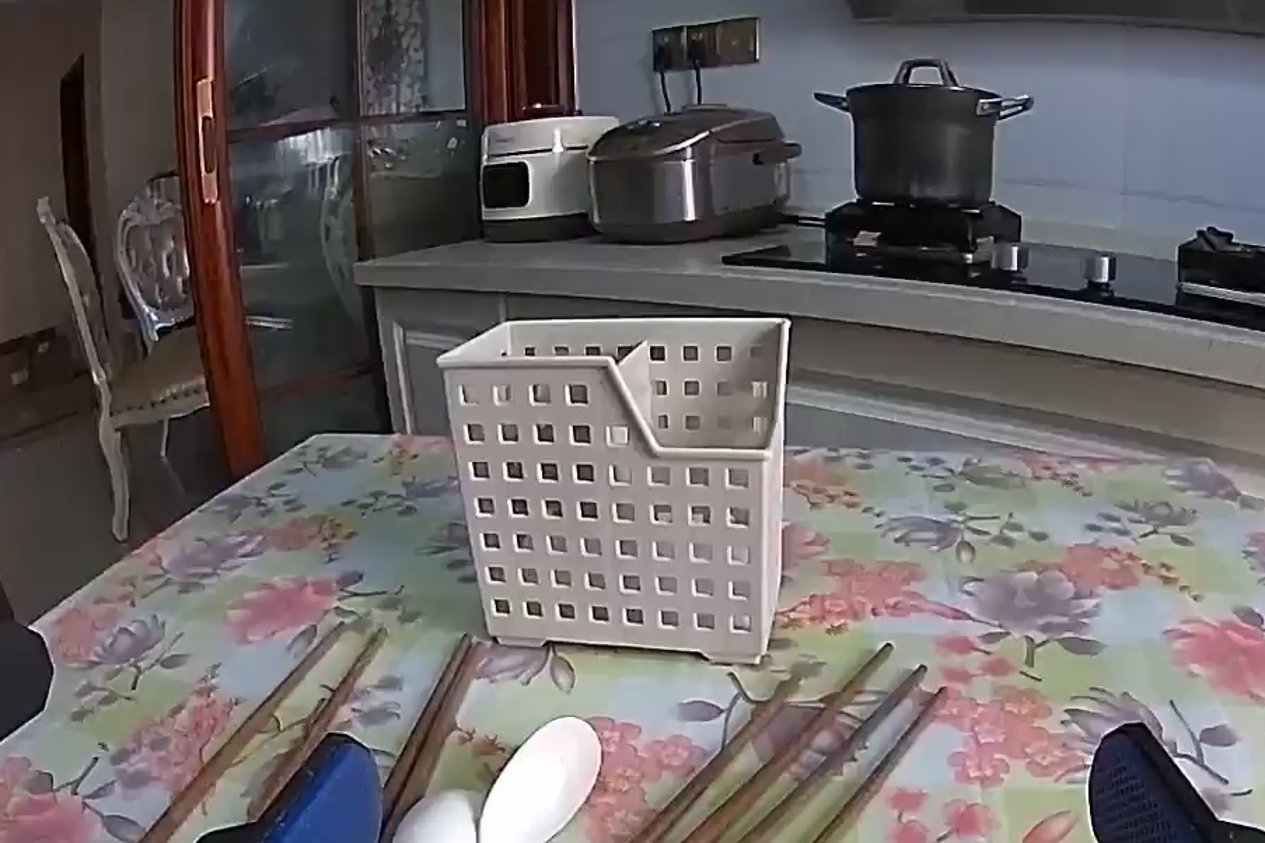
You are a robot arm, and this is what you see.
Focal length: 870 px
Which side of the image is free of the pot located at column 922, row 136, right or left? Left.
To push the pot located at column 922, row 136 aside, should the gripper travel along the left or right part of the frame? Right.
